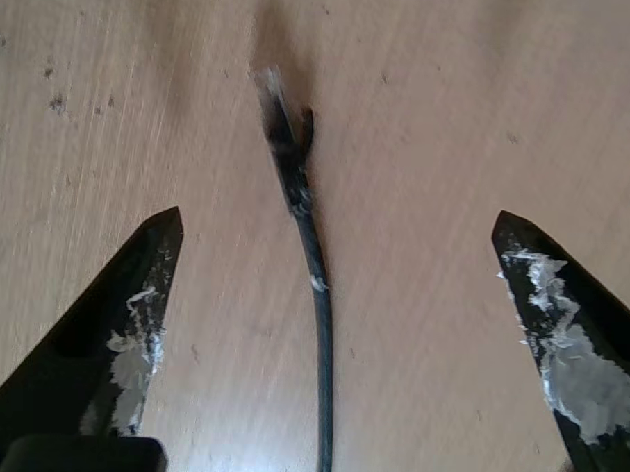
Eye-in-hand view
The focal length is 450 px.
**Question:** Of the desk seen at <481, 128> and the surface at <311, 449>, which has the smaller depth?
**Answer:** desk seen at <481, 128>

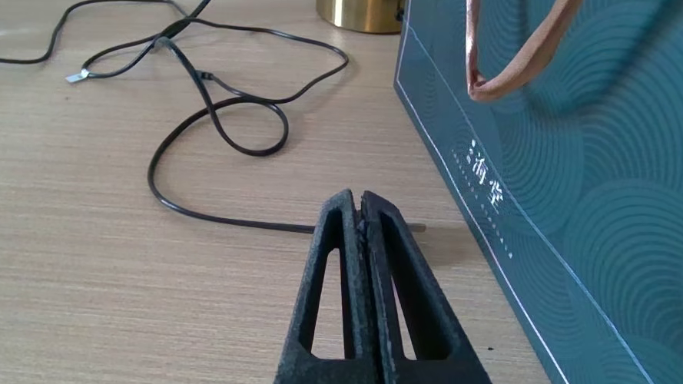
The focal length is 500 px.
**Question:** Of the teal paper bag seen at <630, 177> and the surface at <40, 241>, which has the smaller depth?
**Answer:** teal paper bag seen at <630, 177>

